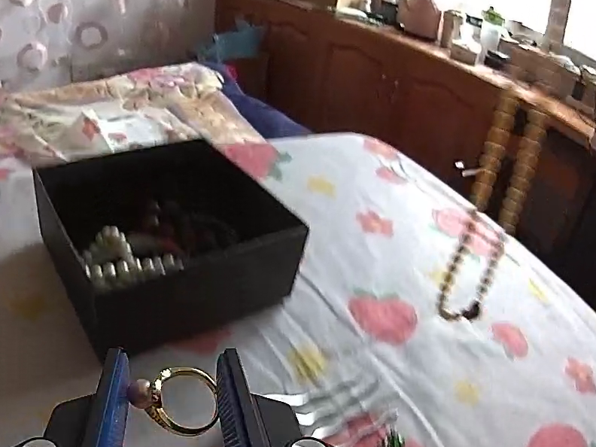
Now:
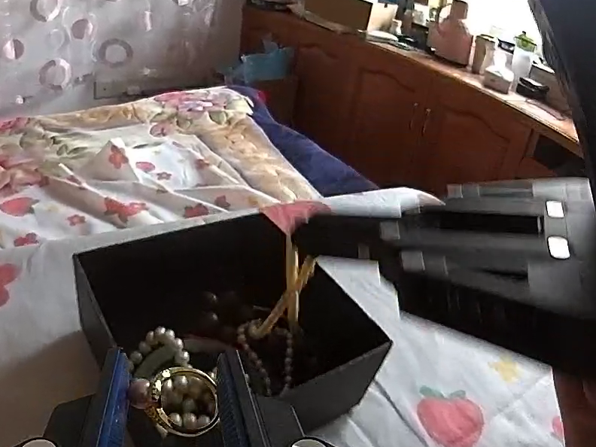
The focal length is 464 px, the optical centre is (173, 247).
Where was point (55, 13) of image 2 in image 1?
out of view
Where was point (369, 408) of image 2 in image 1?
[300, 301]
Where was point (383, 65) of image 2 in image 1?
[352, 40]
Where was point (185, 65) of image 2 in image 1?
[159, 47]
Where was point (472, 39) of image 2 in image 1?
[441, 14]
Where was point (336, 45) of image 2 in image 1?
[307, 23]
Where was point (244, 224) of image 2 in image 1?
[188, 148]
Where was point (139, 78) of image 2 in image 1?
[114, 60]
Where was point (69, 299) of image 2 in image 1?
[32, 214]
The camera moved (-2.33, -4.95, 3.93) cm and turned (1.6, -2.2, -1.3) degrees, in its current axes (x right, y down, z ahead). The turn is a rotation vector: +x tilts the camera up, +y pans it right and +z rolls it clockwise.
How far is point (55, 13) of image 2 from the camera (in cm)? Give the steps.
Match in image 1: out of view, so can't triangulate
Depth by eye ~ 173.7 cm
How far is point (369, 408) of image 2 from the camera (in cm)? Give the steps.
Match in image 1: (300, 301)
Lens distortion: too large to triangulate
Depth by eye ~ 24.3 cm
